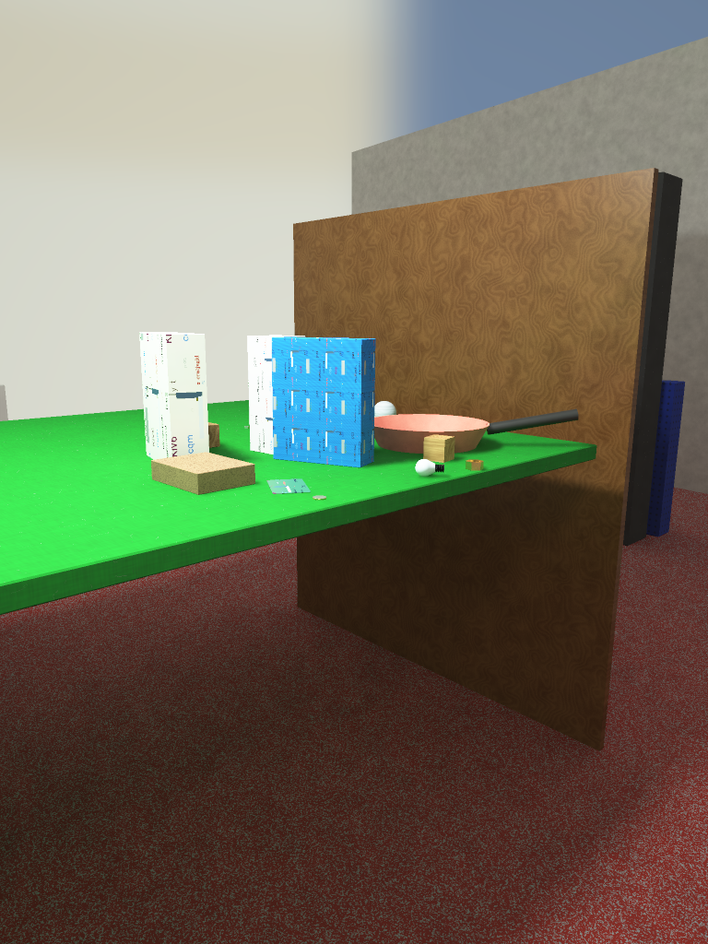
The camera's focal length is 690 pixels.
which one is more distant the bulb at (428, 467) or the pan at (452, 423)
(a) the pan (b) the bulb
(a) the pan

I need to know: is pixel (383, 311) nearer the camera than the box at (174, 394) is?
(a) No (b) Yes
(a) No

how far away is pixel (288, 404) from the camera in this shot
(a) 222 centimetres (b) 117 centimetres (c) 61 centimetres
(b) 117 centimetres

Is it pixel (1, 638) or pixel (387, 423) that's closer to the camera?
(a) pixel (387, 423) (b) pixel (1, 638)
(a) pixel (387, 423)

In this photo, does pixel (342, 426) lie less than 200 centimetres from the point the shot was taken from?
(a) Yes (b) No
(a) Yes

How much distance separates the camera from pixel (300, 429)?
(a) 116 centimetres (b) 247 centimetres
(a) 116 centimetres

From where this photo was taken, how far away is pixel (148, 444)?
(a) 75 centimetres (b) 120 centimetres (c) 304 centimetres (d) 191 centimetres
(b) 120 centimetres

